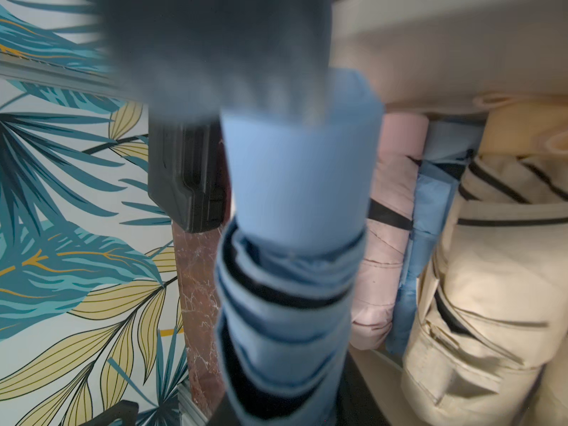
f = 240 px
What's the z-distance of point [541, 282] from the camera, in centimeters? 9.3 cm
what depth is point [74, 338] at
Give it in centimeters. 53.6 cm
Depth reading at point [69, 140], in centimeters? 53.4 cm
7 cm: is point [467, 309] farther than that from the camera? yes
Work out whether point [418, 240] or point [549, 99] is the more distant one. point [418, 240]
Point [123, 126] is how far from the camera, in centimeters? 60.4 cm
